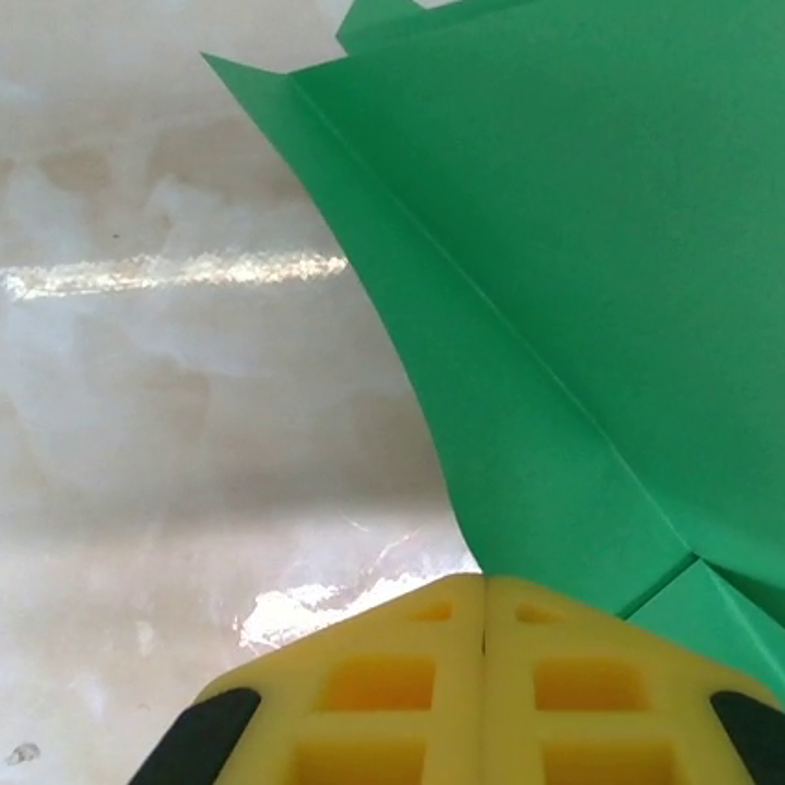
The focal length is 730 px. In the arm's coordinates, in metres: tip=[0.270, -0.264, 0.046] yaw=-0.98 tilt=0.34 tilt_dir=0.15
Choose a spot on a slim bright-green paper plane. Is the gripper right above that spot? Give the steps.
Slim bright-green paper plane: at (623, 187)
Going straight down, the gripper lands at: (457, 516)
Gap right in the image ~ 0.027 m
Gap up in the image ~ 0.057 m
Image right, in the arm's axes = (cos(yaw), sin(yaw)) = (cos(-0.98), sin(-0.98)) = (0.557, -0.830)
Image up, in the arm's axes = (-sin(yaw), cos(yaw)) = (0.830, 0.557)
Move = gap right * image right + gap up * image up = 0.027 * (0.557, -0.830) + 0.057 * (0.830, 0.557) = (0.062, 0.009) m
New position = tip + move = (0.270, -0.264) + (0.062, 0.009) = (0.332, -0.255) m
Distance to move = sqrt(0.062**2 + 0.009**2) = 0.063 m
Lined up (within 0.02 m)? 0.063 >= 0.02, so no
